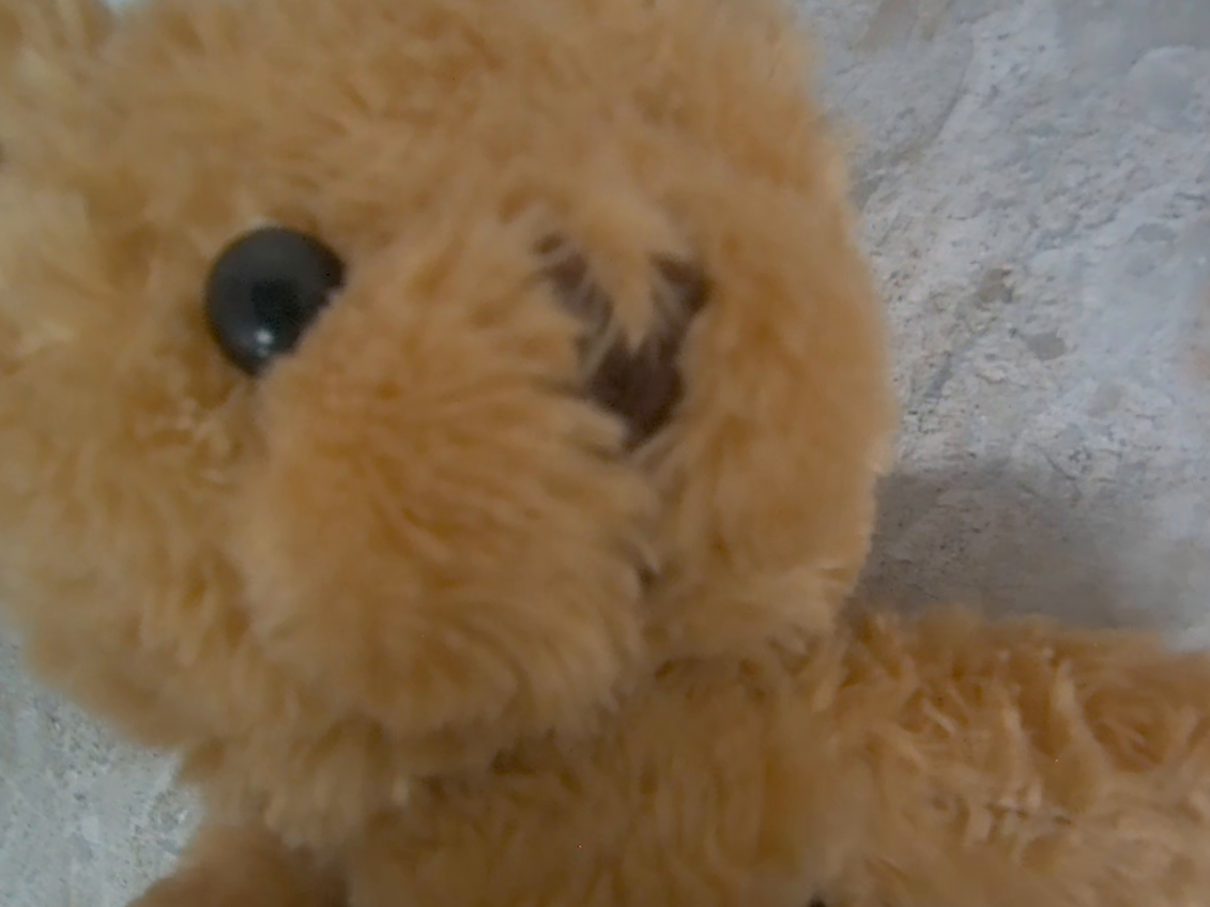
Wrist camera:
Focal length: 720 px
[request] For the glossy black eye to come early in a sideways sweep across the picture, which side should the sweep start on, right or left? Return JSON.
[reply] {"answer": "left"}
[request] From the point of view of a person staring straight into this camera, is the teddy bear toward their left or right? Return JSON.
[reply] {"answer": "right"}
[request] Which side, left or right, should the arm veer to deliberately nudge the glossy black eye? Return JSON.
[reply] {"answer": "left"}
